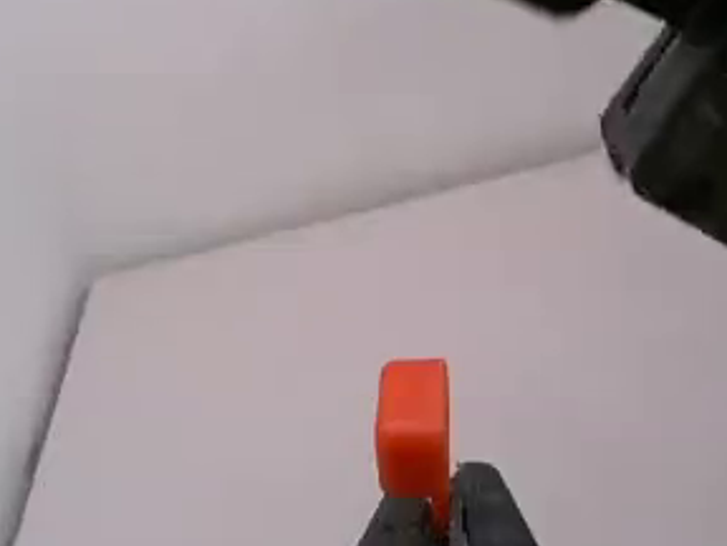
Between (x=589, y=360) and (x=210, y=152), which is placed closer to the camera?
(x=589, y=360)

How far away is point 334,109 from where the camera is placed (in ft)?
3.051

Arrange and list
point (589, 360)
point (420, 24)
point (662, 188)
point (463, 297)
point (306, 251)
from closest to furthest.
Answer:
1. point (662, 188)
2. point (589, 360)
3. point (463, 297)
4. point (420, 24)
5. point (306, 251)

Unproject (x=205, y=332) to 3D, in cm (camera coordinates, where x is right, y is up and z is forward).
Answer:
(-13.6, -5.0, 88.3)

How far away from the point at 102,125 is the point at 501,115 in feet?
1.230

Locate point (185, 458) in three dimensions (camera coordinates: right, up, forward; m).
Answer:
(-0.129, -0.134, 0.754)

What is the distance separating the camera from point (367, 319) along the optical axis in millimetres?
839

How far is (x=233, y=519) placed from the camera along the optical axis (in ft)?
2.258

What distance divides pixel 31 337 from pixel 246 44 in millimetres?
313

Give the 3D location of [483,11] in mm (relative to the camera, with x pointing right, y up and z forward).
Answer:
(110, 241, 885)

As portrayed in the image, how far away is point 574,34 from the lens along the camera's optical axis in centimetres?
90.1

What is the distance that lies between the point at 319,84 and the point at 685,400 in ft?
1.461

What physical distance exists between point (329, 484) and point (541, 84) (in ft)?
1.456

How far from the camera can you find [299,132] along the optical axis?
0.941 meters

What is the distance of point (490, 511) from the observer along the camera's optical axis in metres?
0.083

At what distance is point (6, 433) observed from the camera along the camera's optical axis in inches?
31.03

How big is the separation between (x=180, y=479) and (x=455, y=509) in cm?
67.6

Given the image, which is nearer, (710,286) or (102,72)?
(710,286)

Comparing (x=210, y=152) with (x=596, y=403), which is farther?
(x=210, y=152)

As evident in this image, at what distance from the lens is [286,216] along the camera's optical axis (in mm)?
992

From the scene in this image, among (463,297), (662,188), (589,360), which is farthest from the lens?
(463,297)

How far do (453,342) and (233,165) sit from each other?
30.5cm

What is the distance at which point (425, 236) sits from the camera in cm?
92.1
